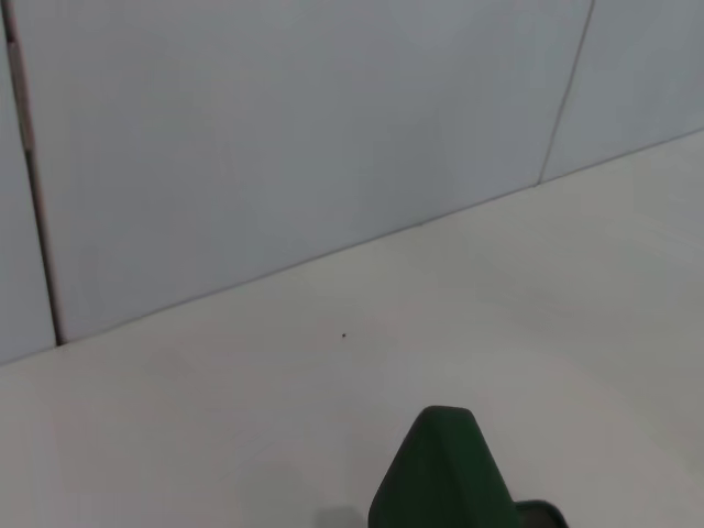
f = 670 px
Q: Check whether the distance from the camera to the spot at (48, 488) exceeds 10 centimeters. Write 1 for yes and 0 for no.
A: 1
